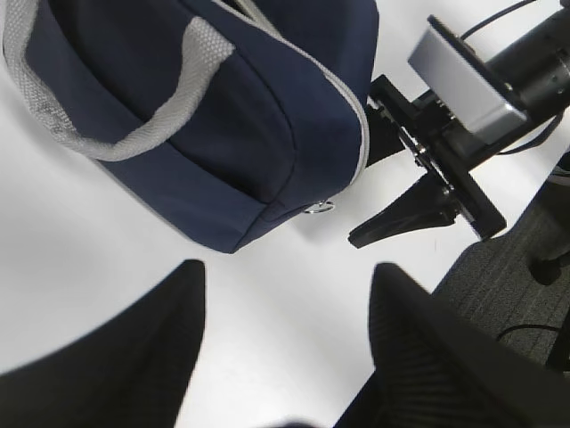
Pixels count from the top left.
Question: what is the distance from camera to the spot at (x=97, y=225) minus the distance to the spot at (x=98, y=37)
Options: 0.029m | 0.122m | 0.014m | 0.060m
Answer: 0.122m

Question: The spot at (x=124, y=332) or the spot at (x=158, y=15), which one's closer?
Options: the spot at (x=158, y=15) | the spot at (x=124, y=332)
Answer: the spot at (x=124, y=332)

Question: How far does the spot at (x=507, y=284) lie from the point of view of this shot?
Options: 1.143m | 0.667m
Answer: 1.143m

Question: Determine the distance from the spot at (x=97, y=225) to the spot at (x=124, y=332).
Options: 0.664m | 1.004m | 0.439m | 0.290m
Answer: 0.290m

